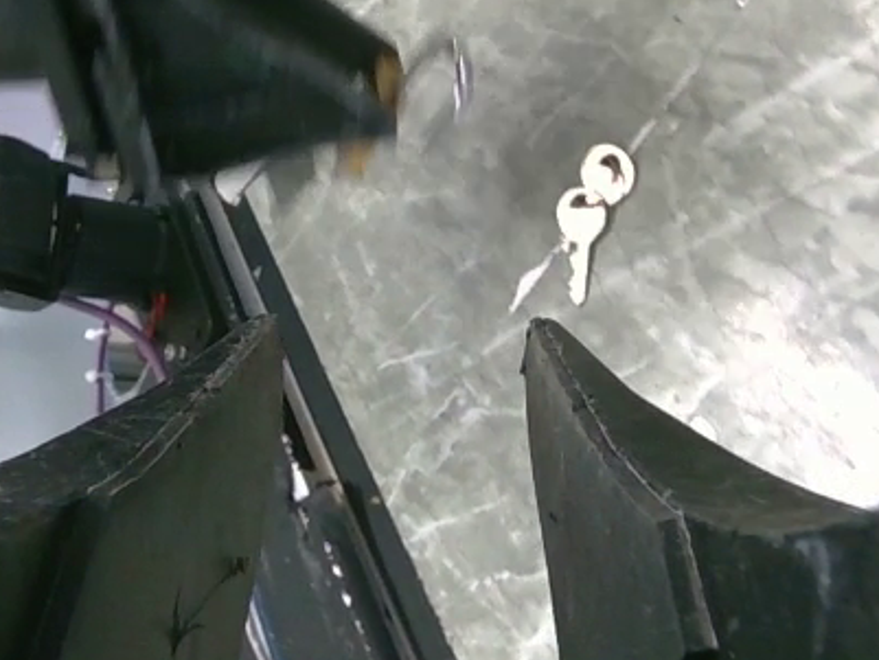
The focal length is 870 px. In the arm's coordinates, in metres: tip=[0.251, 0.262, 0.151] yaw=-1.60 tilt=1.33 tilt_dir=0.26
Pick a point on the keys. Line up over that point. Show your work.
Keys: pixel (584, 222)
Where the gripper would land: (803, 401)
Offset right in the image ≈ -0.068 m
Offset up in the image ≈ 0.067 m
Image right, in the arm's axes = (cos(yaw), sin(yaw)) = (cos(-1.60), sin(-1.60)) = (-0.029, -1.000)
Image up, in the arm's axes = (-sin(yaw), cos(yaw)) = (1.000, -0.029)
Move = offset right × image right + offset up × image up = -0.068 × (-0.029, -1.000) + 0.067 × (1.000, -0.029) = (0.069, 0.066) m
New position = tip + move = (0.251, 0.262) + (0.069, 0.066) = (0.320, 0.328) m
Distance to move = √(0.069² + 0.066²) = 0.095 m
Lined up to begin with (within 0.02 m)? 0.095 ≥ 0.02, so no
